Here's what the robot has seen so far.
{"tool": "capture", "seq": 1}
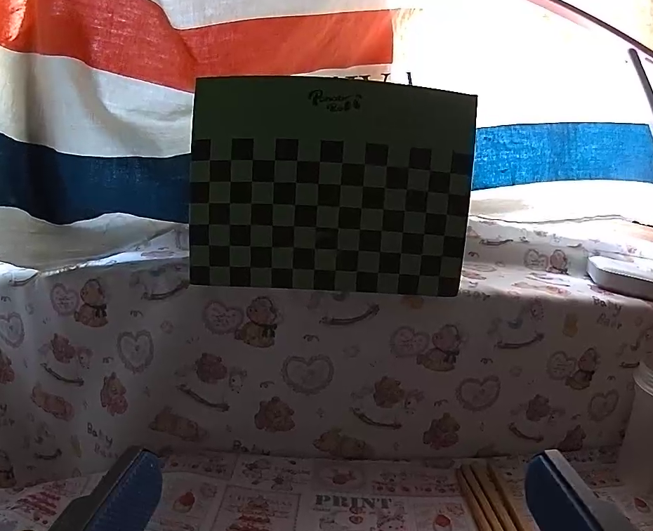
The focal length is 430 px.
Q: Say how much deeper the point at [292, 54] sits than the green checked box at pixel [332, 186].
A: 2.9 inches.
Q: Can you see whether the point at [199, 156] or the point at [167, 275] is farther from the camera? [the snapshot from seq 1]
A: The point at [167, 275].
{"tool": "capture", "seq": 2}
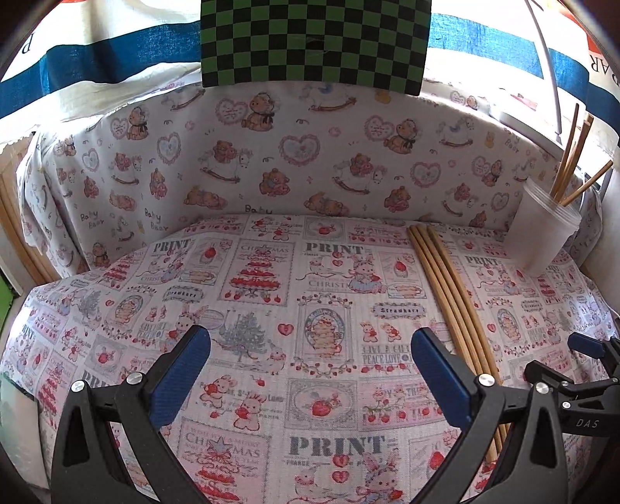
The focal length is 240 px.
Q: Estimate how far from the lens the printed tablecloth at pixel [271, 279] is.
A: 7.5 inches.
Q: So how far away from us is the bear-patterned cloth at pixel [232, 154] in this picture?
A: 8.0 inches.
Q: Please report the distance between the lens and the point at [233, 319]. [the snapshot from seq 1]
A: 11.6 inches.
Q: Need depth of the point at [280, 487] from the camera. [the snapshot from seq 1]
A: 11.0 inches.
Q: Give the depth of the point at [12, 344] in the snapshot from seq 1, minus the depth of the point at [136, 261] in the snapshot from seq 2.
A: 3.1 inches.
